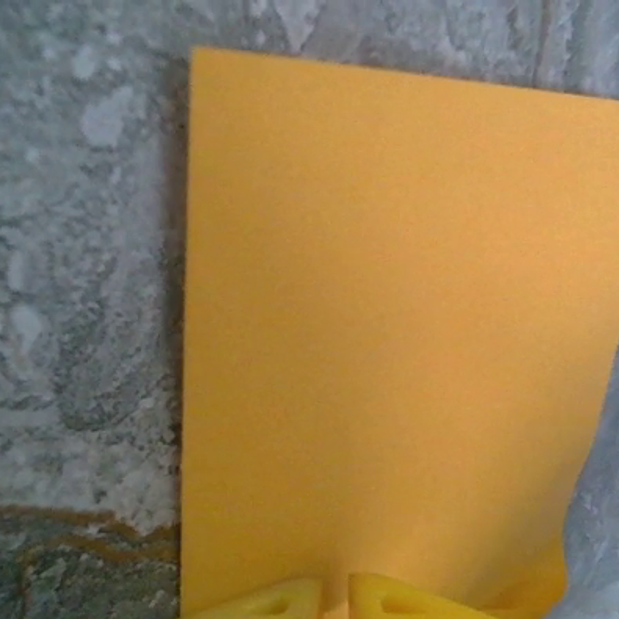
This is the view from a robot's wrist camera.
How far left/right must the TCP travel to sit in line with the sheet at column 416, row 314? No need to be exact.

1 cm right, roughly.

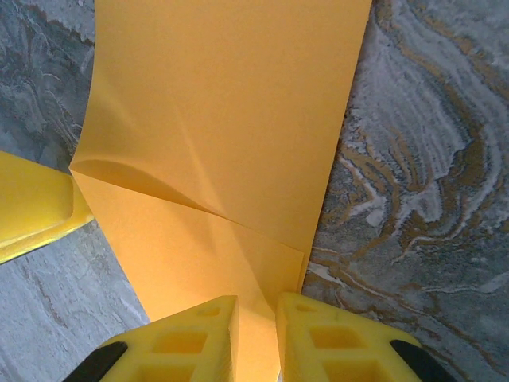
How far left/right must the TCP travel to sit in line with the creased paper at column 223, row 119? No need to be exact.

1 cm left, roughly.

